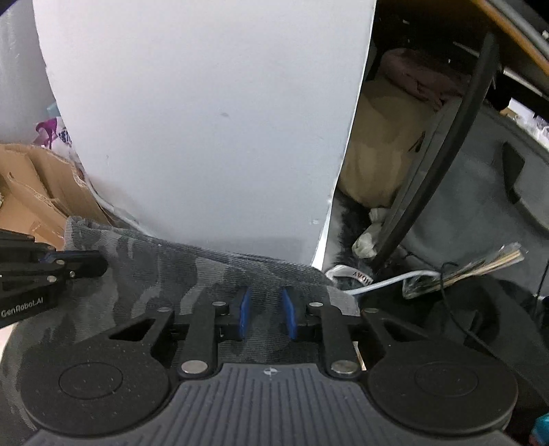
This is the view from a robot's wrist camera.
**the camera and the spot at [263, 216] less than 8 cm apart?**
No.

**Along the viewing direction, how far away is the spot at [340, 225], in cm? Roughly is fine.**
45

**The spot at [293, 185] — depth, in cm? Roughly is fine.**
15

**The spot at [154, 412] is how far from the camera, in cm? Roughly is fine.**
4

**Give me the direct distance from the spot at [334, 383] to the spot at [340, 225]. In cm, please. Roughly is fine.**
42

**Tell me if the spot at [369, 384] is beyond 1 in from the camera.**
Yes.

